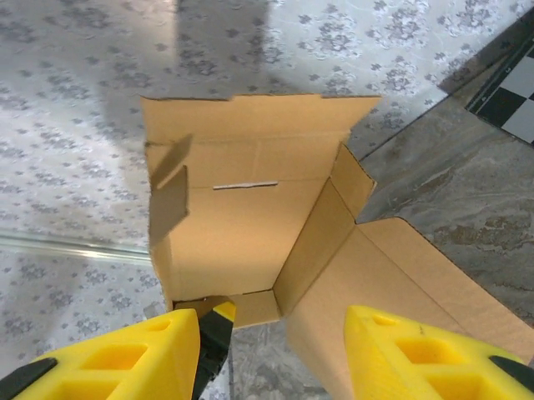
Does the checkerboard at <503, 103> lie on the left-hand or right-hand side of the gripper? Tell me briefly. Hmm, right.
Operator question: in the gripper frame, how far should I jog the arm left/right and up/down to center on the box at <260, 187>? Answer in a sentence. Shift 7 mm to the left and 42 mm down.
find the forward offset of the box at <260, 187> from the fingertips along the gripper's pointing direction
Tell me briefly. Looks like 197 mm.
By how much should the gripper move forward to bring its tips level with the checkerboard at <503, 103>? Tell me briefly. 341 mm or so.
